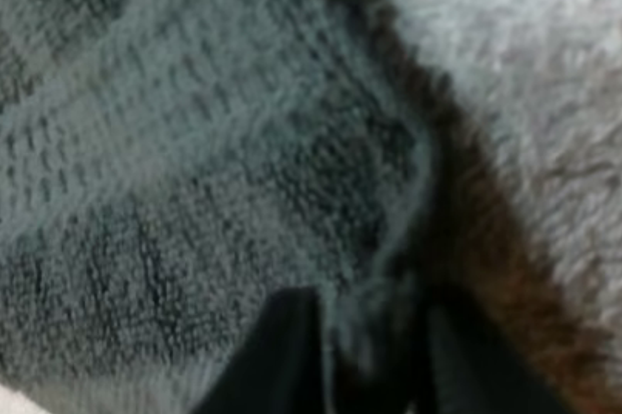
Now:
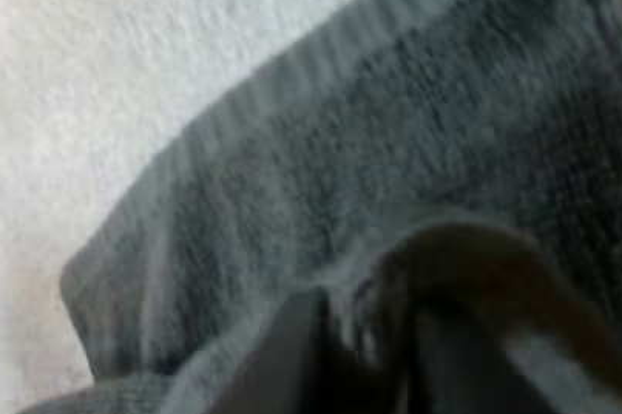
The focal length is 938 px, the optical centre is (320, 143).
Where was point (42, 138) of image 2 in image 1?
out of view
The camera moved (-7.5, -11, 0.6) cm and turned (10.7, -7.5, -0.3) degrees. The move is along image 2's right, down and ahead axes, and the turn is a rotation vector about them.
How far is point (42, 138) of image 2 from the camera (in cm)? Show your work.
Match in image 1: out of view, so can't triangulate
Estimated depth ≈ 34.4 cm
